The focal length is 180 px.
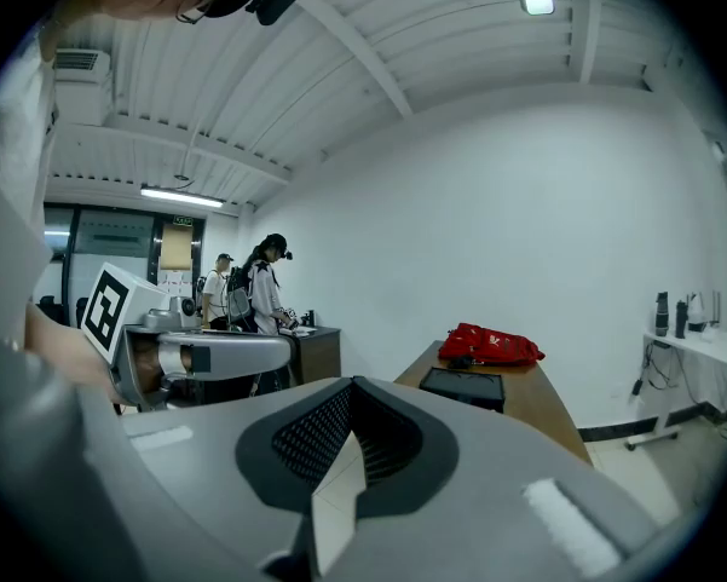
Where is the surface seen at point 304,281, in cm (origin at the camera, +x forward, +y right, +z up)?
(204.5, -68.4, 11.3)

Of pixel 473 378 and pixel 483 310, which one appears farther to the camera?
pixel 483 310

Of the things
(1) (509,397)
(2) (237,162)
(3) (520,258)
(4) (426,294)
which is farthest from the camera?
(2) (237,162)

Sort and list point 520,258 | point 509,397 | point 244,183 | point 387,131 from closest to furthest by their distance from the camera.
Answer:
point 509,397 < point 520,258 < point 387,131 < point 244,183

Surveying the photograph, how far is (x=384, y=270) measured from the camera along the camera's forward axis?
4.808 feet

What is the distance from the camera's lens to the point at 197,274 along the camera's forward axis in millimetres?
2693

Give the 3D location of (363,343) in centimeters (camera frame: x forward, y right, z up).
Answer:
(158.3, 0.2, -46.1)

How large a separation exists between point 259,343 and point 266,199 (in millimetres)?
3402

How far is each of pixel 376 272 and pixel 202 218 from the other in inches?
141.67

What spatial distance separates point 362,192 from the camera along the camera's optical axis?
5.180 feet

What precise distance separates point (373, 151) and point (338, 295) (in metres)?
1.436

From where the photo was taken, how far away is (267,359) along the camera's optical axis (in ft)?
0.388

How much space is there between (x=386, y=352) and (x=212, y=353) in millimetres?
1465

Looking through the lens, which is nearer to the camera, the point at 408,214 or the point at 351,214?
the point at 408,214

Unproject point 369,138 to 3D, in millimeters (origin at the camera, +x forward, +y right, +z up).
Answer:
(1528, 73, 1527)

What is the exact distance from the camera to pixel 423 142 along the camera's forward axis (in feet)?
4.032

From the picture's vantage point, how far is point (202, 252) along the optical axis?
8.747 ft

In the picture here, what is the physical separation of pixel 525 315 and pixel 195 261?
4529 millimetres

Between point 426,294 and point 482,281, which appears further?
point 426,294

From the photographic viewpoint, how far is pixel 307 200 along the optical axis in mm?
2028

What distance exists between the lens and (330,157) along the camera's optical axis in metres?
1.830

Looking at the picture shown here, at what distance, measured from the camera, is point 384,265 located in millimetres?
1465

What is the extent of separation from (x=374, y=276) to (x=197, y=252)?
3.459m
